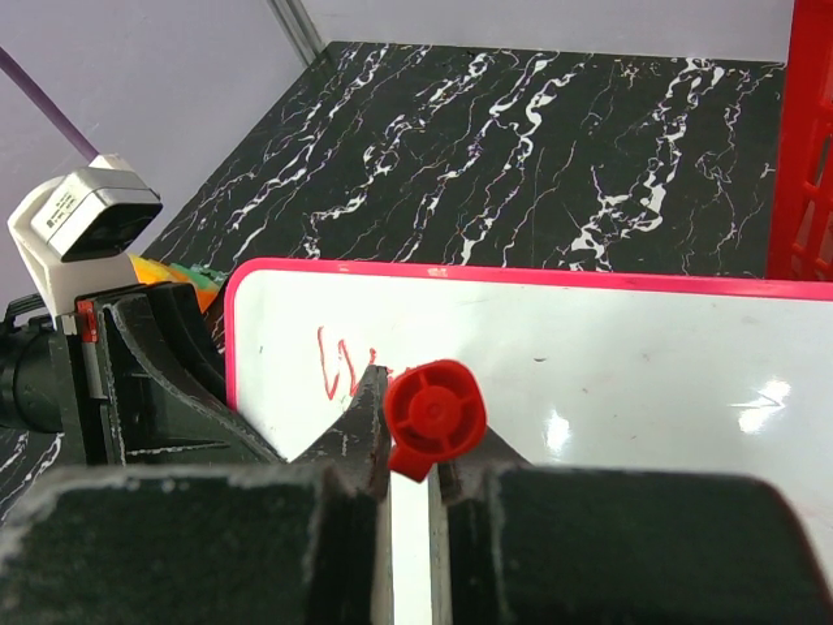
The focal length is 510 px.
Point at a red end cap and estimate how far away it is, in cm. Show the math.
Pixel: (435, 409)
Opposite edges: (430, 364), (439, 461)
Size in pixels = √((439 - 430)² + (461 - 364)²) = 97 px
Actual size ≈ 1.6 cm
Depth = focal length · actual size / size in pixels = 510 · 1.6 / 97 = 8.4 cm
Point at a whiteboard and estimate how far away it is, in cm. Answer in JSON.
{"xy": [603, 370], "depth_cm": 19.2}
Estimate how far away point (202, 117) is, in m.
0.662
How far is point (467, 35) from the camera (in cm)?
61.6
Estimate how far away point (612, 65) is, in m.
0.522
